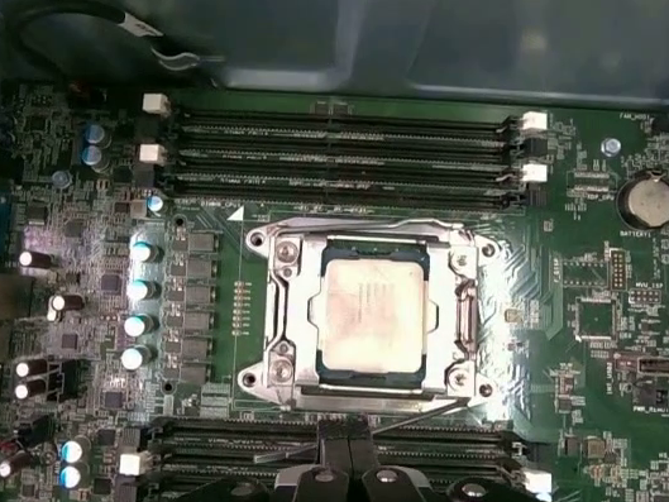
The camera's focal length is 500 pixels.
Query: From the camera, how far is the point at <51, 67> in cm? Format: JSON
Result: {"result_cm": 17.5}
Query: Is the cpu cover at pixel <466, 318> less than 9 cm away from where the picture was taken? Format: JSON
Result: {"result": false}
Query: Guess how far the motherboard at pixel <621, 318> is from the lens. (Unit: cm) Format: JSON
Result: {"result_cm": 20.8}
Query: The point at <428, 426> is how far from the camera in cm? Format: JSON
Result: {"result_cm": 19.8}
